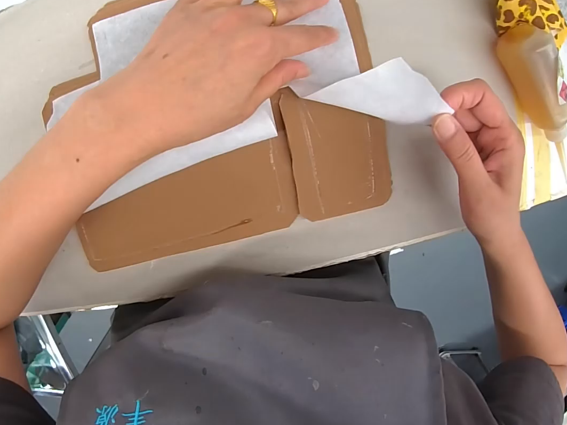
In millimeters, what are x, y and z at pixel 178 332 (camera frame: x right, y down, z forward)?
(-61, 72, 180)

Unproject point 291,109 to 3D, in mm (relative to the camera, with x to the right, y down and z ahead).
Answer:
(7, -71, 220)

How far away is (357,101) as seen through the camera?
18.9 cm

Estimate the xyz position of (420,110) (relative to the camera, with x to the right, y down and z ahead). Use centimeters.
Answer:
(8.4, -6.0, 17.9)

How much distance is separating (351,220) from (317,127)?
0.078 meters

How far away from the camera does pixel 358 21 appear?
0.215 metres

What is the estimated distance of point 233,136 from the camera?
0.663ft

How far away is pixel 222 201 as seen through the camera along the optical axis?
0.758 feet

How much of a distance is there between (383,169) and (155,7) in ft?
0.682

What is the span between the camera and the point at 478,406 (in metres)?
0.162

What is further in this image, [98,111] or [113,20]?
[113,20]

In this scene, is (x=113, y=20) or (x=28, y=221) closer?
(x=28, y=221)

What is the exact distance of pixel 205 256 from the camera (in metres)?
0.243

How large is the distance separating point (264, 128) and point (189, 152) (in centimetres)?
5.0

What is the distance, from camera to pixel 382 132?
0.790ft

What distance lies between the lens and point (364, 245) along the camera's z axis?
0.877 feet

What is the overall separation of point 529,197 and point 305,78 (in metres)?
0.284

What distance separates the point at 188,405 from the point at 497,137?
0.794 feet

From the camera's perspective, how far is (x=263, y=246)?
0.250m

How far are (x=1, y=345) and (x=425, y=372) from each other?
10.53 inches
